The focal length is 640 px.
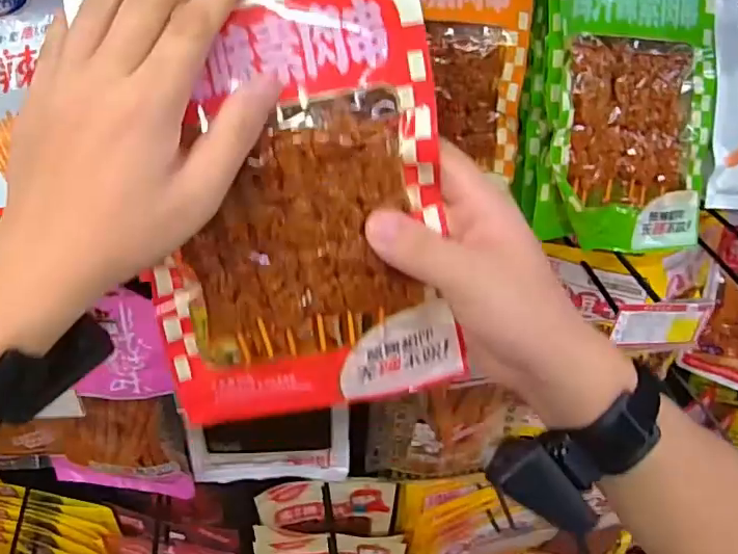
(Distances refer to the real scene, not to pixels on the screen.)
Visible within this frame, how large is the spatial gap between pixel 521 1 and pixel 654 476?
33.1 centimetres

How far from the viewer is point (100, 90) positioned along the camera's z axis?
0.23 m

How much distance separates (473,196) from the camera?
31.4cm

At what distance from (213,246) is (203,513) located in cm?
61.2

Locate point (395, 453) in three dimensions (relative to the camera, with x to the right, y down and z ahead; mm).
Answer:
(29, 177, 630)

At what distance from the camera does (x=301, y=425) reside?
0.67m

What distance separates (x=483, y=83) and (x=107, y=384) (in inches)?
16.42

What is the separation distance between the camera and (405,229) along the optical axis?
30.9cm

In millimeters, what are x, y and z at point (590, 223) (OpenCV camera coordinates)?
(178, -41, 489)

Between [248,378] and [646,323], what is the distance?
28.7 cm

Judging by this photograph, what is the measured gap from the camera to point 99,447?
598mm

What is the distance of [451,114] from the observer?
1.615ft

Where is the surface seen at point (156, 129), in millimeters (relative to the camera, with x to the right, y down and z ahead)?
(-80, -57, 231)

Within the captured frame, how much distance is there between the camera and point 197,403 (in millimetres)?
352

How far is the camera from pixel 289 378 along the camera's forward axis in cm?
35.3

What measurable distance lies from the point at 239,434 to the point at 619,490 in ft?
1.46

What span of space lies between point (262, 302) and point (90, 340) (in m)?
0.09

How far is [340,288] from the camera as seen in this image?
325 millimetres
